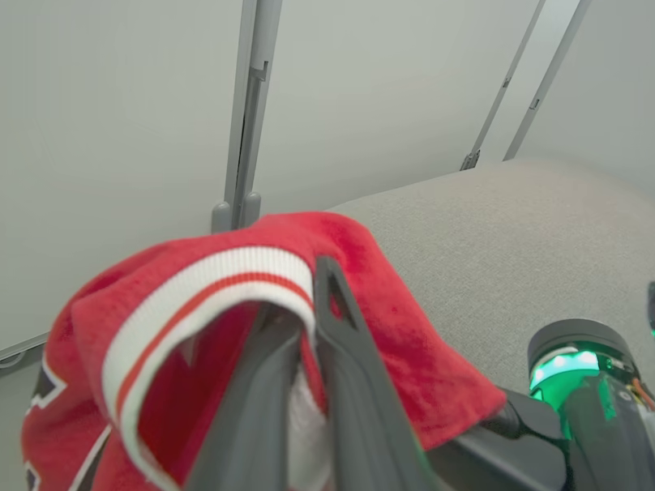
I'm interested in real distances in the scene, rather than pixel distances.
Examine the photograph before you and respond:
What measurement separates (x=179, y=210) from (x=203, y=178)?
7.0 cm

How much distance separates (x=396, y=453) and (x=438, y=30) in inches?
42.99

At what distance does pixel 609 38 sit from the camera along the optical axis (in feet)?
3.76

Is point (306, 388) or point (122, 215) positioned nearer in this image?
point (306, 388)

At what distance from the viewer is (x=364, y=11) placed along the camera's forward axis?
0.76m

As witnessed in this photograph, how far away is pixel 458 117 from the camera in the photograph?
51.21 inches

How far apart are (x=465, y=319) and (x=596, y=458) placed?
35.8cm

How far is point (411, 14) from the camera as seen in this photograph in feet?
2.83

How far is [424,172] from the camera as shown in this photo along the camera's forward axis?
1357 mm

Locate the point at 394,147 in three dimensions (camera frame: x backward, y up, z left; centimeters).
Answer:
(-112.3, 27.7, -18.7)

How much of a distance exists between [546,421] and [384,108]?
95.1 centimetres

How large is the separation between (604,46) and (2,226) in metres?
1.52

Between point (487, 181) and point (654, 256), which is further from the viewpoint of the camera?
point (487, 181)

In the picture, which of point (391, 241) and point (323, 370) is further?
point (391, 241)

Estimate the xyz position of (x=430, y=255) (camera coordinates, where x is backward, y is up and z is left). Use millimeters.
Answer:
(-531, -13, -137)

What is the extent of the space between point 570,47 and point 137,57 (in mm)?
1305

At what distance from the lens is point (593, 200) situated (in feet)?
2.76

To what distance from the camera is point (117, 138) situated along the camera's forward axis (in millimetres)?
550

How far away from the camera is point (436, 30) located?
0.96m

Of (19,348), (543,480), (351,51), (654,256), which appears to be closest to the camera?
(543,480)

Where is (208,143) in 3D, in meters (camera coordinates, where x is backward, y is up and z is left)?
(-0.669, 0.174, 0.204)

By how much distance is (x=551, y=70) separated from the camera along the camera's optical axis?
1293 millimetres

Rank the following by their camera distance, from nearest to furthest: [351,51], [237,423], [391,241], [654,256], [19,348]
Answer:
[237,423] < [391,241] < [19,348] < [654,256] < [351,51]
